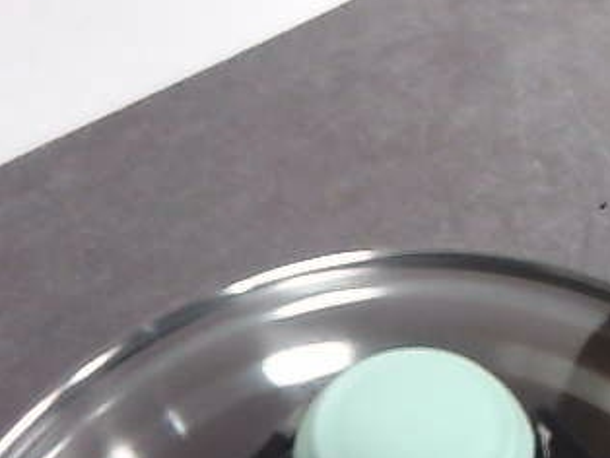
Q: Depth comparison between the point at (x=100, y=2) and the mint knob at pixel (x=416, y=455): which is farther?
A: The point at (x=100, y=2)
Q: What's the depth to the point at (x=473, y=53)?
A: 23.3 inches
Q: Roughly how much farther back than the point at (x=148, y=340) is the point at (x=123, y=2)?
A: 14.5 inches
